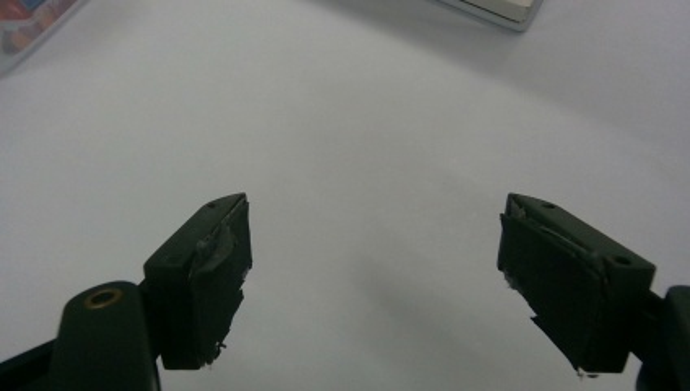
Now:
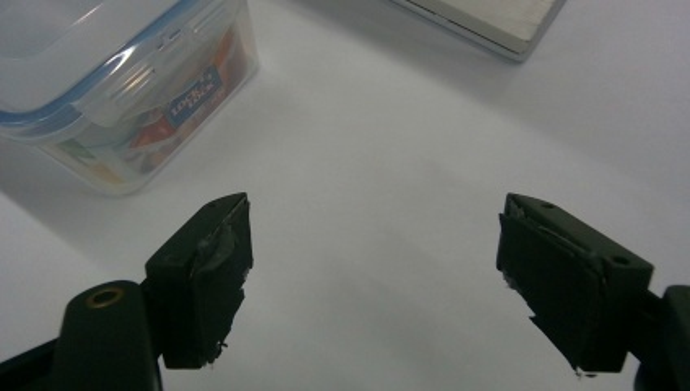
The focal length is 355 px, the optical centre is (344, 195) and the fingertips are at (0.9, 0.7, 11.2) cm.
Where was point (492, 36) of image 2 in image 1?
[489, 6]
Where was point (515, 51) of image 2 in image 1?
[514, 20]
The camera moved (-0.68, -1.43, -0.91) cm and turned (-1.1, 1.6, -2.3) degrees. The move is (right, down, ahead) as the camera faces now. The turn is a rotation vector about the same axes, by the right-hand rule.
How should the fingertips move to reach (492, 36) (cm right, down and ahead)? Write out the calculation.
In image 1: (489, 6)
Lens distortion: small
Corrected for the turn = (489, 6) rotated by (1.1, -1.6, 2.3) degrees = (487, 5)
Parallax in y = 5 - 36 = -31 px
Pixels from centre = 5 - 195 = -190 px
Depth = (focal length * move down - pixels from centre * move ahead) / parallax = (355 * (-1.43) - (-190) * (-0.91)) / (-31) = (-507.65 - 172.9) / (-31) = -680.55 / (-31) = 22.0 cm
Right of the camera = (x - centre x) * depth / focal length = (492 - 344) * 22.0 / 355 = 9.2 cm
Down from the camera = (y - centre y) * depth / focal length = (36 - 195) * 22.0 / 355 = -9.9 cm
From the fingertips = (right, down, depth) - fingertips = (9.2, -9.9, 22.0) - (0.9, 0.7, 11.2) = (8.3, -10.6, 10.8) cm
Would closing now pinch that exact spot? no
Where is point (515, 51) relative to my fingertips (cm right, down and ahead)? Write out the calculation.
In image 1: (514, 20)
Lens distortion: small
Corrected for the turn = (514, 20) rotated by (1.1, -1.6, 2.3) degrees = (510, 21)
Parallax in y = 21 - 51 = -30 px
Pixels from centre = 21 - 195 = -174 px
Depth = (focal length * move down - pixels from centre * move ahead) / parallax = (355 * (-1.43) - (-174) * (-0.91)) / (-30) = (-507.65 - 158.34) / (-30) = -665.99 / (-30) = 22.2 cm
Right of the camera = (x - centre x) * depth / focal length = (515 - 344) * 22.2 / 355 = 10.7 cm
Down from the camera = (y - centre y) * depth / focal length = (51 - 195) * 22.2 / 355 = -9.0 cm
From the fingertips = (right, down, depth) - fingertips = (10.7, -9.0, 22.2) - (0.9, 0.7, 11.2) = (9.8, -9.7, 11.0) cm
Would closing now pinch that exact spot? no
